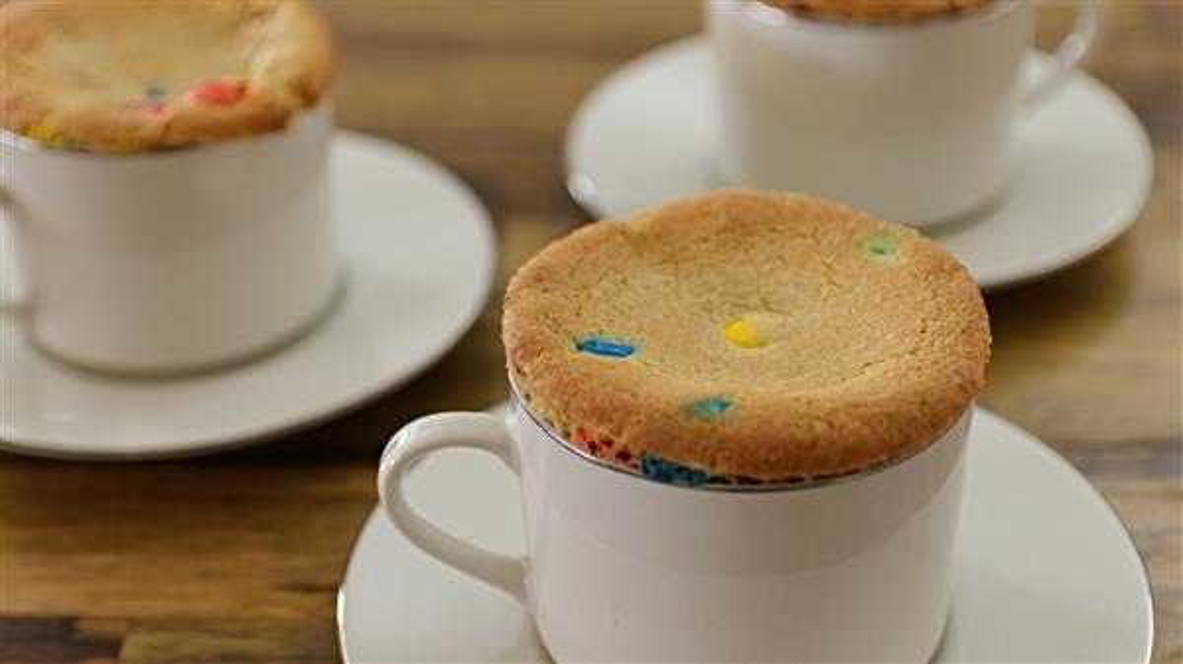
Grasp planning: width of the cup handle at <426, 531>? approx. 2.6 cm
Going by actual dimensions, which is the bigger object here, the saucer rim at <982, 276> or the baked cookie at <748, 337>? the saucer rim
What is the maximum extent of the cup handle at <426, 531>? approx. 4.0 cm
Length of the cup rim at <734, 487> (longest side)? approx. 7.8 cm
